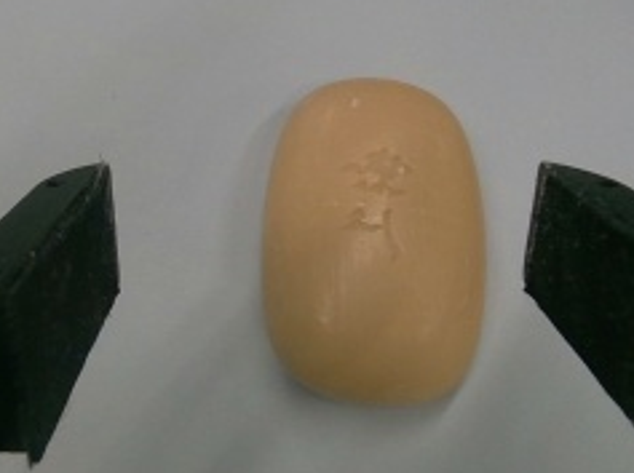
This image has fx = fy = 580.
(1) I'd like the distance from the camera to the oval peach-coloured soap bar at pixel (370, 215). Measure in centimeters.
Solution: Roughly 14.7 centimeters from the viewpoint.
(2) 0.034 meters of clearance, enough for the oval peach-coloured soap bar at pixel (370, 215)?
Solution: no
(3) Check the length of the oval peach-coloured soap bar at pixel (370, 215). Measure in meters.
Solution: I'd guess 0.087 meters.
